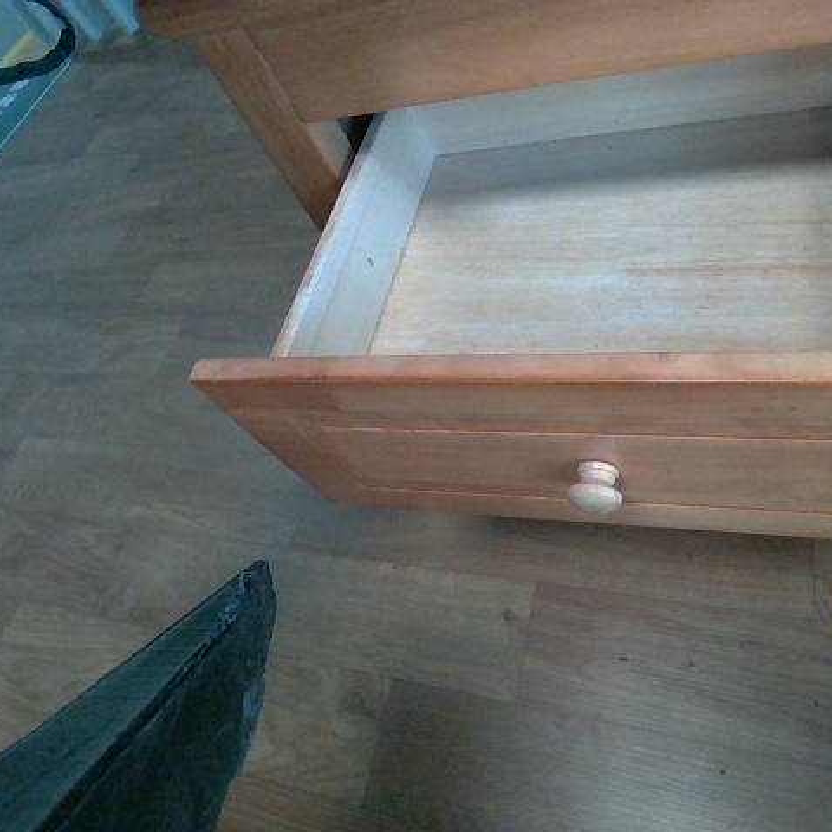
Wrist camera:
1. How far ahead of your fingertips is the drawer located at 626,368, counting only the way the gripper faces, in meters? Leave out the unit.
0.157
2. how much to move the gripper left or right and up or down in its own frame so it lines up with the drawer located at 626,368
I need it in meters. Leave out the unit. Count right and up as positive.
(+0.043, -0.041)
